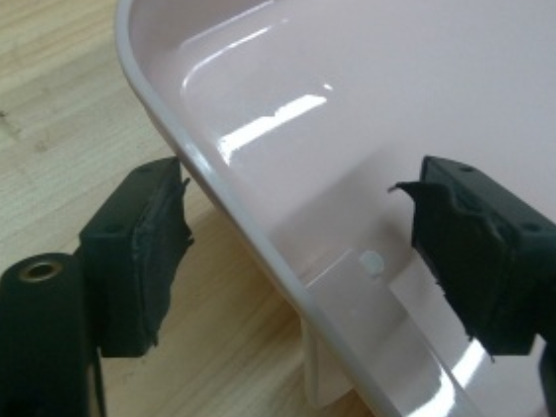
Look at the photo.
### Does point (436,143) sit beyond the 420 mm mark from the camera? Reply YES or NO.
NO

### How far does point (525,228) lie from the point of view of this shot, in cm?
The estimated depth of point (525,228) from the camera is 7.8 cm.

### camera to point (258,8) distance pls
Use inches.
The estimated depth of point (258,8) from the camera is 6.6 in.

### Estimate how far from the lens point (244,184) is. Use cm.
Looking through the camera, point (244,184) is about 15.5 cm away.

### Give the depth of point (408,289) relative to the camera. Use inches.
Measured from the camera, point (408,289) is 6.3 in away.

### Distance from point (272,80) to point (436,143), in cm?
Straight-line distance, point (436,143) to point (272,80): 7.2 cm.

